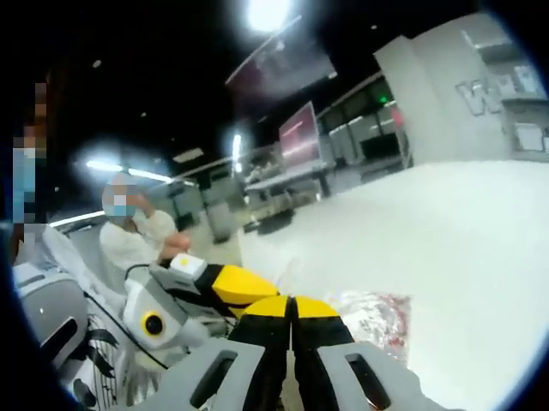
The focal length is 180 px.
The surface at <243, 163> appears at a camera distance of 4.4 meters.
The surface at <396, 101> appears at a camera distance of 2.0 meters.
The surface at <276, 235> appears at a camera distance of 0.4 meters.
The surface at <318, 164> appears at a camera distance of 0.6 meters.
The surface at <270, 158> appears at a camera distance of 4.5 meters.
The surface at <216, 194> appears at a camera distance of 4.2 meters.
The Euclidean distance from the surface at <276, 235> to the surface at <358, 89> measures 4.1 meters.
